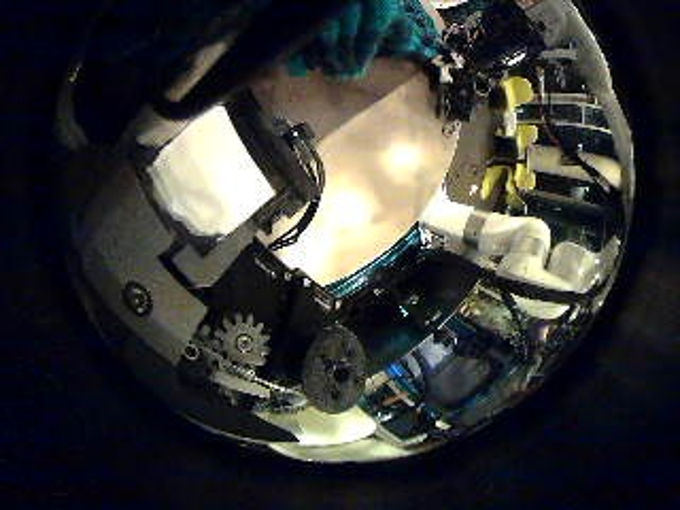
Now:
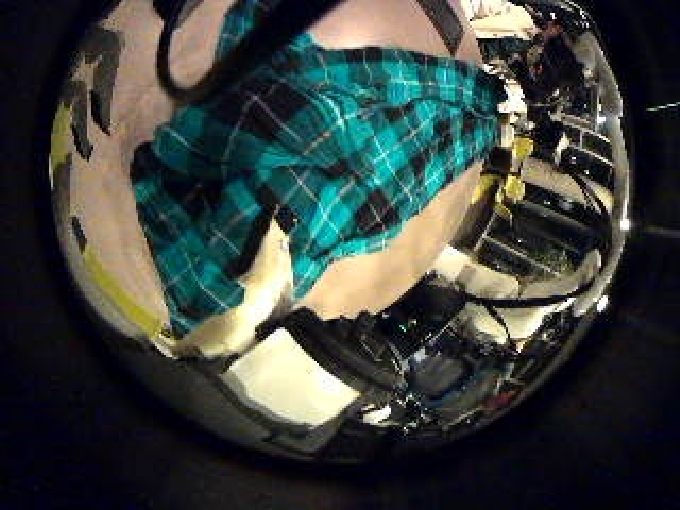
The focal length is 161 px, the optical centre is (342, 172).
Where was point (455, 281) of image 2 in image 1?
[462, 238]
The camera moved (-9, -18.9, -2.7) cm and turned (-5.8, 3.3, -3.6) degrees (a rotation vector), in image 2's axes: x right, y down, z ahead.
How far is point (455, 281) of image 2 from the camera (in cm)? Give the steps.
Match in image 1: (462, 238)
Lens distortion: too large to triangulate
Depth ≈ 35.0 cm
